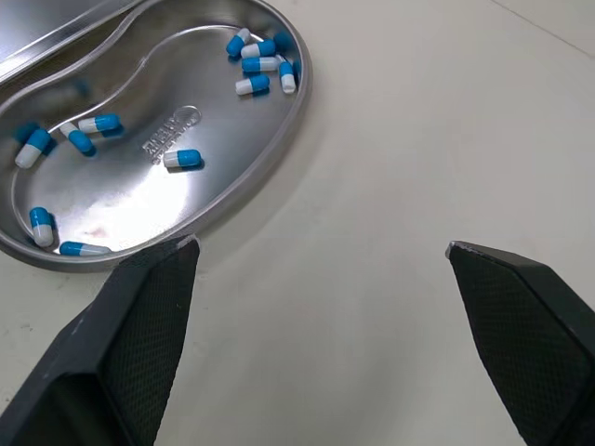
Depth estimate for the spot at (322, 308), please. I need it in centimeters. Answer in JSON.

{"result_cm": 15.8}

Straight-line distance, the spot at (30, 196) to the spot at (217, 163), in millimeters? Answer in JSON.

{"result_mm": 92}

